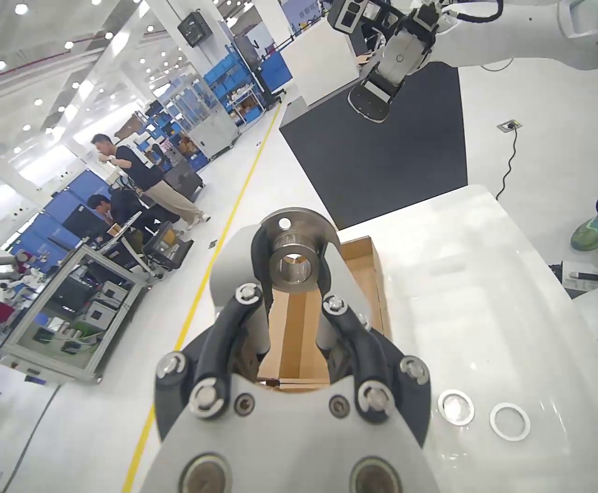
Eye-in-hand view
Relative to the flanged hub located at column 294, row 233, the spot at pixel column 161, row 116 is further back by 16.6 feet.
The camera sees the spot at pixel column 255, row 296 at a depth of 0.3 feet.
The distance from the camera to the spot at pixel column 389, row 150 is 3.5 feet.
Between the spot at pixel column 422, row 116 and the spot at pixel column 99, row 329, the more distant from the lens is the spot at pixel column 99, row 329.
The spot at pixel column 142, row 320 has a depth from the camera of 8.3 feet.
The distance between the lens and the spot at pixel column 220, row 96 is 18.1 feet.
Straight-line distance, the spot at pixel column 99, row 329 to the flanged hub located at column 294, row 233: 10.6 feet.
